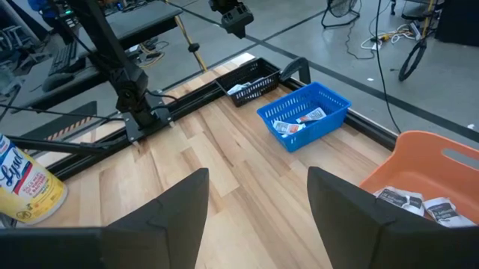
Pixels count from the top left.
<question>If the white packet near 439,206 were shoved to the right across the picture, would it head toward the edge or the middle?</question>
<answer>the edge</answer>
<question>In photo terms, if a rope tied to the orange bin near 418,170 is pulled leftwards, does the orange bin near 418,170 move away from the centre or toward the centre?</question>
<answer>toward the centre</answer>
